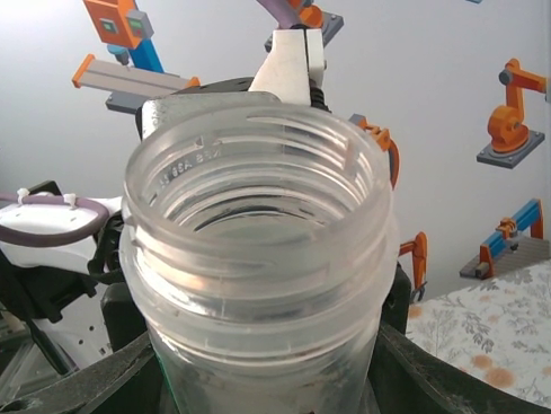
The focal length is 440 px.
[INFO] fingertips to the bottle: 0.05 m
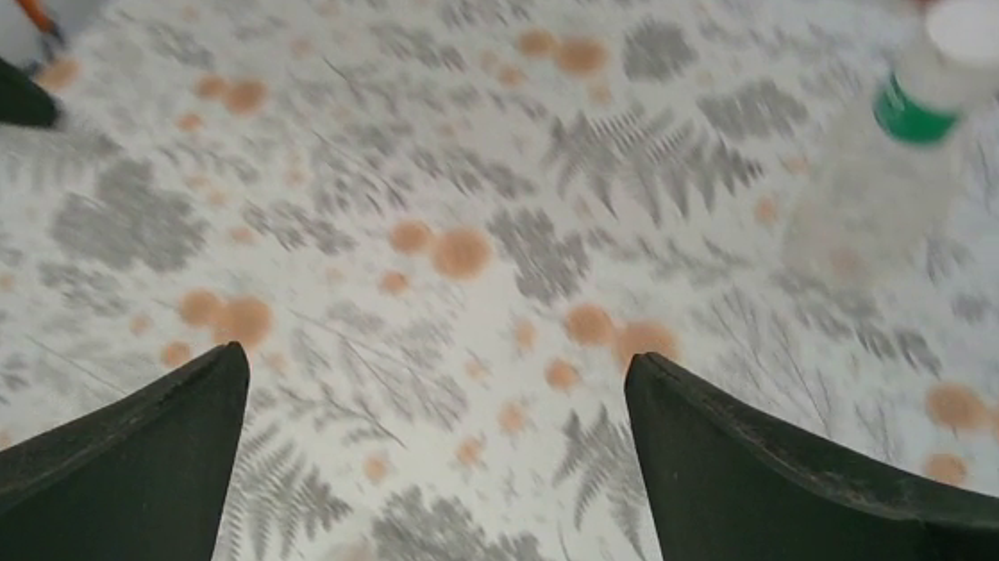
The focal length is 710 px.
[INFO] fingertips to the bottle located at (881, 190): 0.31 m
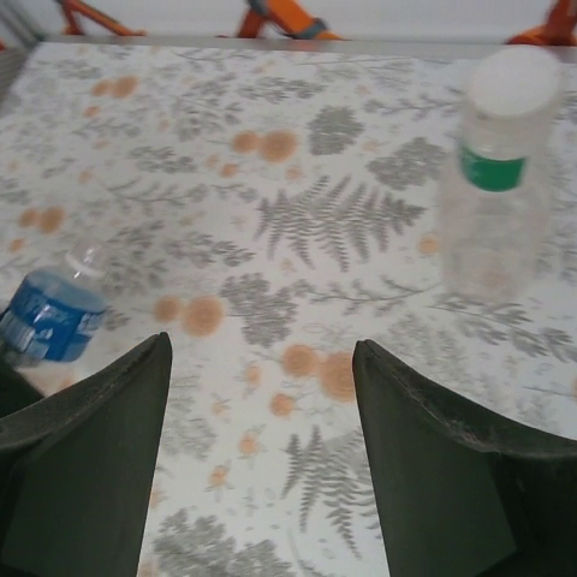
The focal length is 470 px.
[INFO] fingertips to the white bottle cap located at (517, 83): 0.16 m
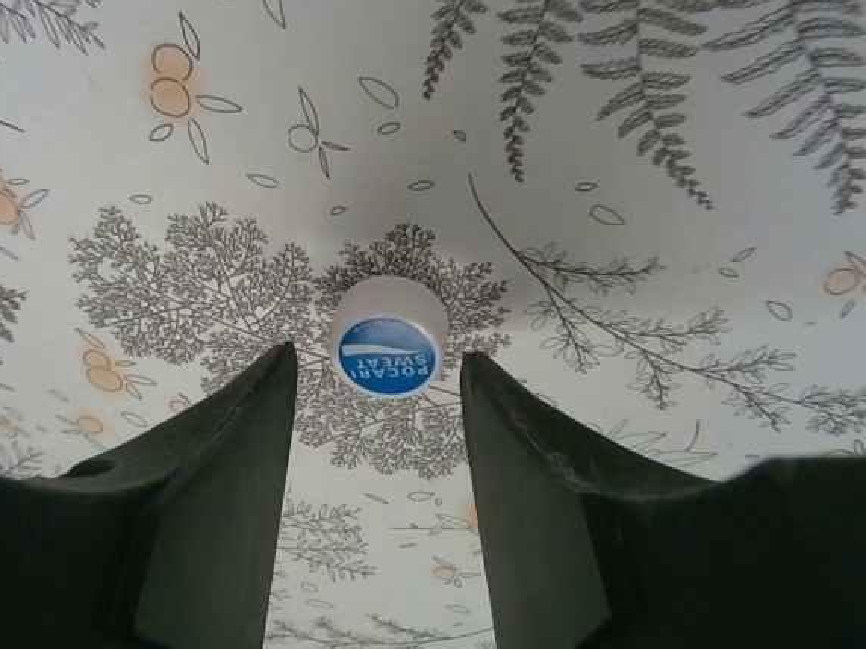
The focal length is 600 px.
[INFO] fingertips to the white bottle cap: 0.01 m
